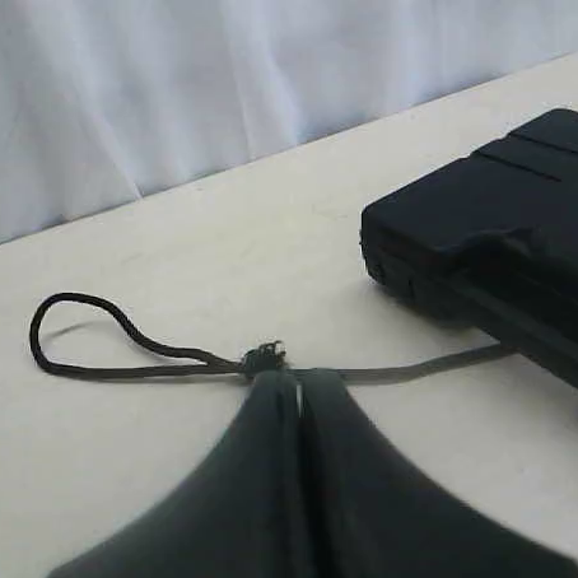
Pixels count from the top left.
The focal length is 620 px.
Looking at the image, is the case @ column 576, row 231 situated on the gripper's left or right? right
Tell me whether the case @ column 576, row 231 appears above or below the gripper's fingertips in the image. above
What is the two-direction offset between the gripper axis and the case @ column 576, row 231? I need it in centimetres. 16.1 right, 3.1 down
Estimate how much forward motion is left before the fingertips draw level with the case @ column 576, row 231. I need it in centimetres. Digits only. 25.0
